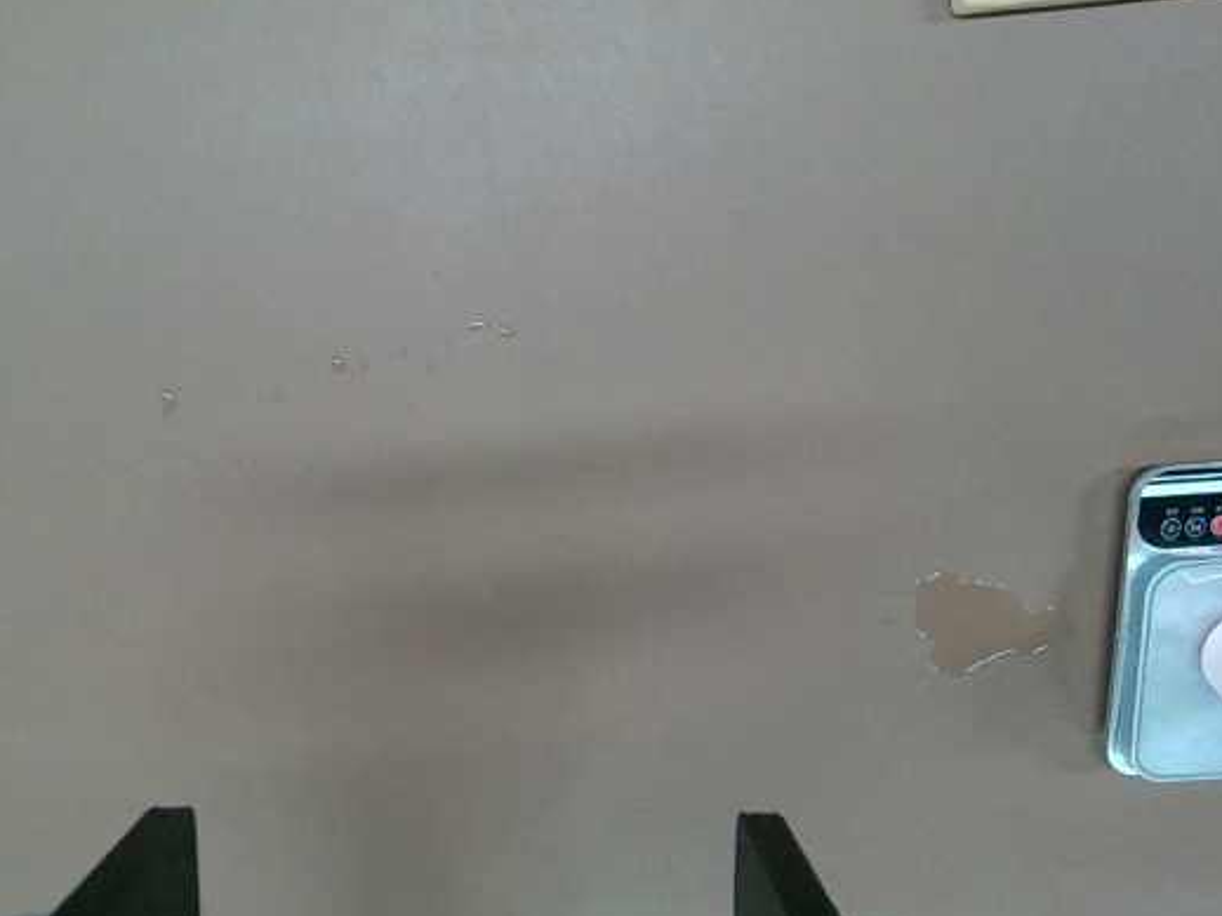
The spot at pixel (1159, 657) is 0.03 m above the work surface.
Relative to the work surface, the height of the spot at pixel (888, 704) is 0.00 m.
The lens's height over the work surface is 0.52 m.
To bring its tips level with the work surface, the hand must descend 0.38 m.
